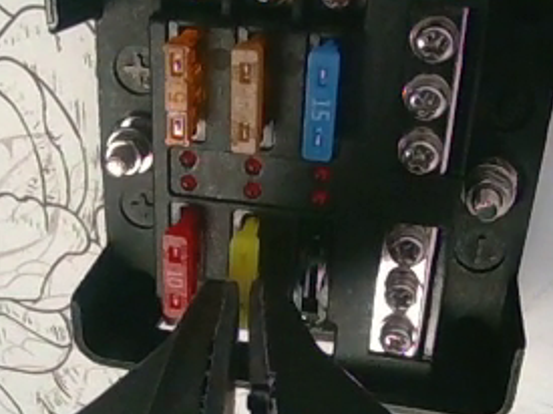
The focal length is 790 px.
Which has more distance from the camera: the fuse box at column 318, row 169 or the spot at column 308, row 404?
I think the fuse box at column 318, row 169.

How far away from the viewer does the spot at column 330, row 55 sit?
12.9 cm.

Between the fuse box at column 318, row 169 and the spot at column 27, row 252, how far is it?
I get 9.1 cm.

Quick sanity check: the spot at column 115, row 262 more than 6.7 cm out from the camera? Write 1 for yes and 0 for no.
1

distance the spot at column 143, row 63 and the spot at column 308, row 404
Approximately 8.0 cm.

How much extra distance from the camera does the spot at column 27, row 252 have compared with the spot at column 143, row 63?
Close to 5.2 cm.

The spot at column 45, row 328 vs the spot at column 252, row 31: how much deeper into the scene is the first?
Close to 7.2 cm.

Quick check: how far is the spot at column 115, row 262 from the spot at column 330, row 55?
Just about 6.4 cm.

